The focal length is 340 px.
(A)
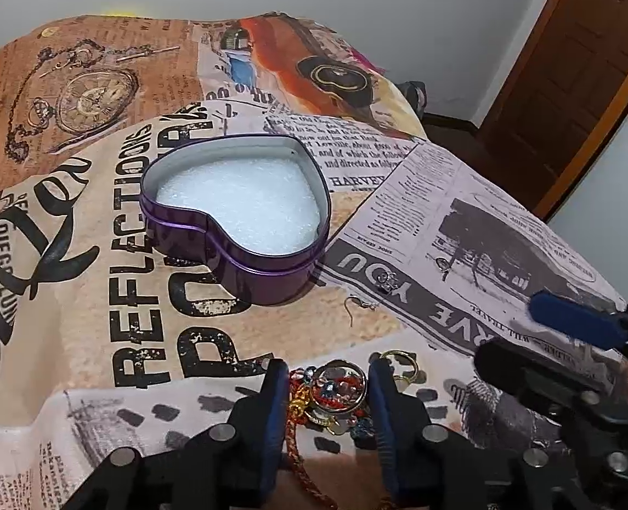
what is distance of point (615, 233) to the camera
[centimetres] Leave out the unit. 76.6
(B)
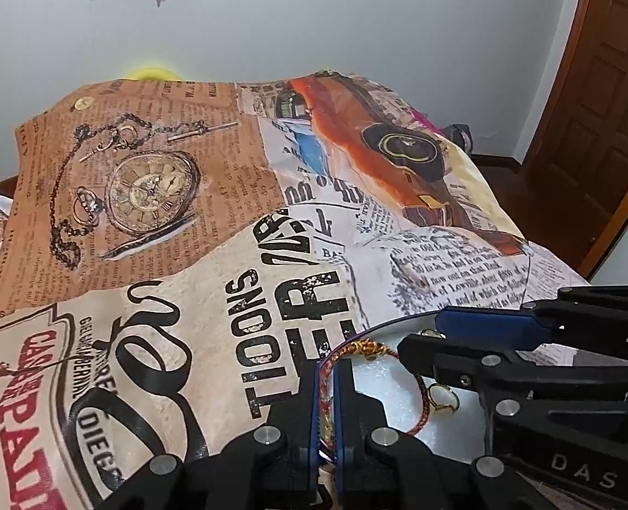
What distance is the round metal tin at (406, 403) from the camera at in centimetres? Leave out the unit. 14.2
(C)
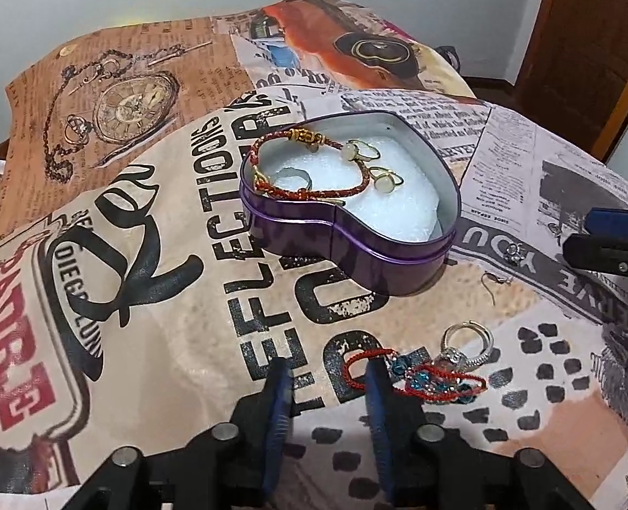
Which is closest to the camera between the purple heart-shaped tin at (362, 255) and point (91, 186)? purple heart-shaped tin at (362, 255)
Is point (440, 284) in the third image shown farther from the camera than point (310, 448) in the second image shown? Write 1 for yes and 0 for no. 1
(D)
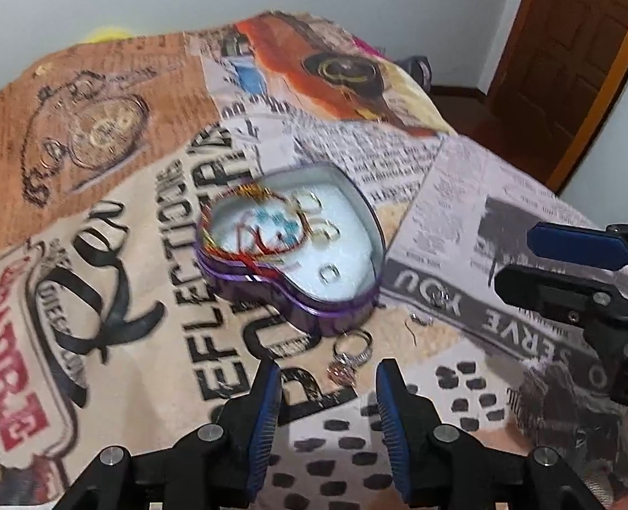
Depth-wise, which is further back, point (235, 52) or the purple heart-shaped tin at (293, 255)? point (235, 52)
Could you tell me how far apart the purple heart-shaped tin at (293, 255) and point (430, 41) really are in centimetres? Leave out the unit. 187.6
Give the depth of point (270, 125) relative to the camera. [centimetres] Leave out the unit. 36.0
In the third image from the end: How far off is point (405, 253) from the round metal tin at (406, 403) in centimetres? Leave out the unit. 12.0
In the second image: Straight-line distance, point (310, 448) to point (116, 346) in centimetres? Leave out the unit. 16.5
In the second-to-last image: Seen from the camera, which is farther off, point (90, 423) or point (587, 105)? point (587, 105)
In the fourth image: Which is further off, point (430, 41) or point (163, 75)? point (430, 41)
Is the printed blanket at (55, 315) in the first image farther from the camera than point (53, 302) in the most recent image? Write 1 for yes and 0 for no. 0
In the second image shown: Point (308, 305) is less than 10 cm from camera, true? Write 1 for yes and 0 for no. 0
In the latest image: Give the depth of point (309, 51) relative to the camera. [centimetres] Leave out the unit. 57.5
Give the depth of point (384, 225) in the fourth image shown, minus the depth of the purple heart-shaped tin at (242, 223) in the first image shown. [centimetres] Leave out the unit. 6.3
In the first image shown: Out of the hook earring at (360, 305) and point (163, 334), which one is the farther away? hook earring at (360, 305)
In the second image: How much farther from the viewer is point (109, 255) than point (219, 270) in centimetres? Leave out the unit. 10.6
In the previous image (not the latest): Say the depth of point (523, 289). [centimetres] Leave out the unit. 13.9
